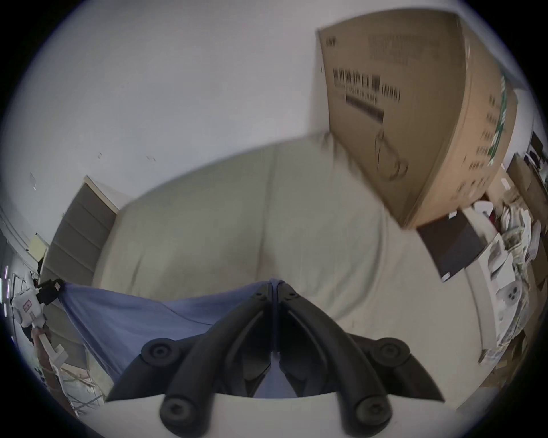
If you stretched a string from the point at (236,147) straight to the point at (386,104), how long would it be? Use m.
approximately 0.658 metres
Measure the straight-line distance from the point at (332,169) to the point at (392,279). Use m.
approximately 0.391 metres
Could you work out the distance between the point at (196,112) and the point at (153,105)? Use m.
approximately 0.221 metres
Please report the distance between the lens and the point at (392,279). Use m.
approximately 0.280 metres
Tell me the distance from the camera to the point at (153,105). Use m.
approximately 0.473 metres
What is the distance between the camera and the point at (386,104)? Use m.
approximately 0.262 metres
